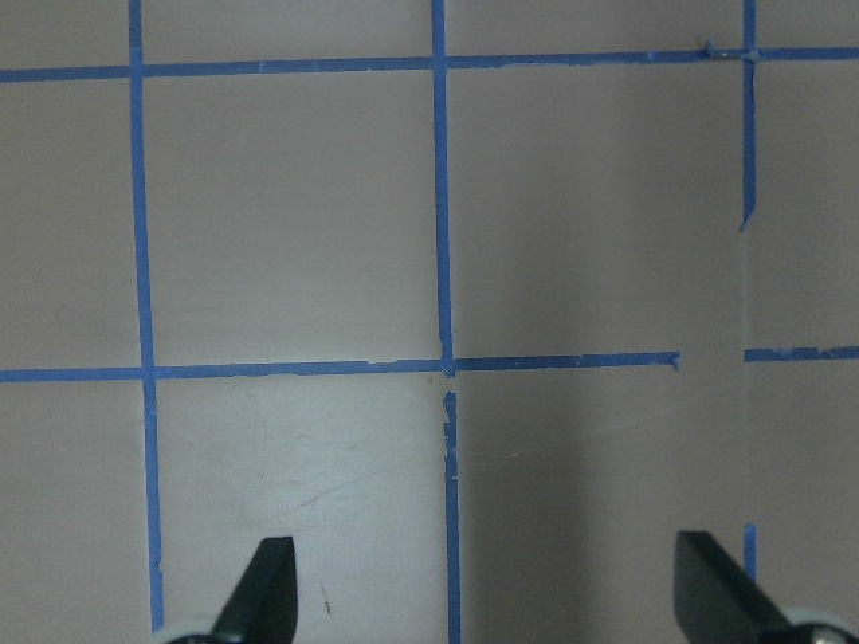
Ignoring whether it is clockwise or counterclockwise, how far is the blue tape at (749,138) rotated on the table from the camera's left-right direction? 90 deg
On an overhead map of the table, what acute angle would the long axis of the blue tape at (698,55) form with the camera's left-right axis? 1 deg
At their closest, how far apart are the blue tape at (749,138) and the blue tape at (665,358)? 0.110 m
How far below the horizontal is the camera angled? 88 deg
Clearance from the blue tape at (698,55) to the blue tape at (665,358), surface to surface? 0.227 m
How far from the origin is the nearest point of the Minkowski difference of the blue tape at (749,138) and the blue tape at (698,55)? 0.013 m
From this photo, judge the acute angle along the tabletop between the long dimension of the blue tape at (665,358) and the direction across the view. 0 deg
